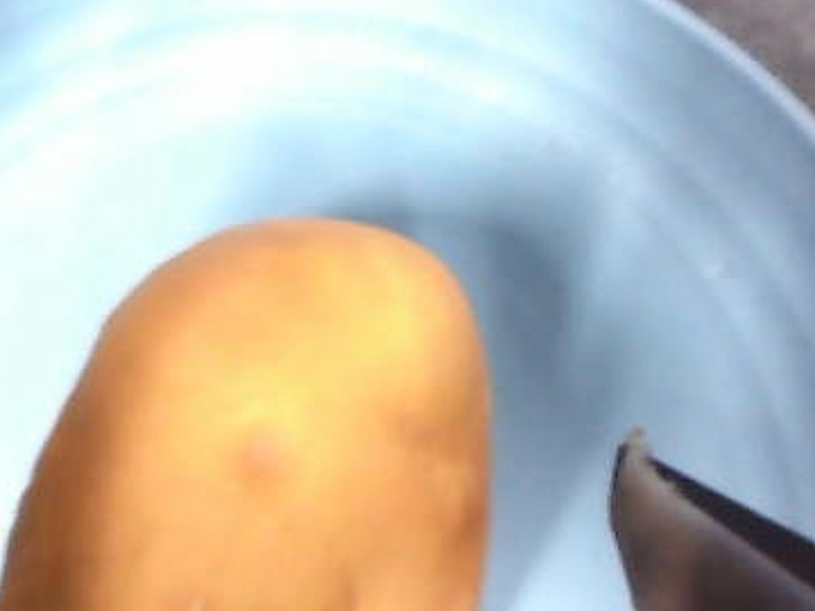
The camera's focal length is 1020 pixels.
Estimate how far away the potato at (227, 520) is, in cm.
11.9
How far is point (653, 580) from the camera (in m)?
0.105
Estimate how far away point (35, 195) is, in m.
0.175
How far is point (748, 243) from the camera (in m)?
0.154
